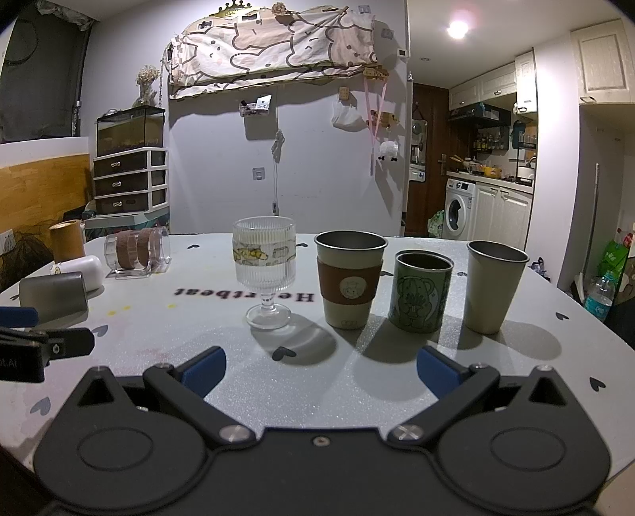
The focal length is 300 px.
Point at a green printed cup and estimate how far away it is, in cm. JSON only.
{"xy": [421, 294], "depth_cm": 32.6}
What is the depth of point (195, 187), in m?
1.296
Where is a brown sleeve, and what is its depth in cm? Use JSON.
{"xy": [349, 284], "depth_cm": 32.0}
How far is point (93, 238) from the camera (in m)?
1.044
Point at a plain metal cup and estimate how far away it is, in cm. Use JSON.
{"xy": [494, 290], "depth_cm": 30.8}
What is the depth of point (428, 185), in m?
3.212
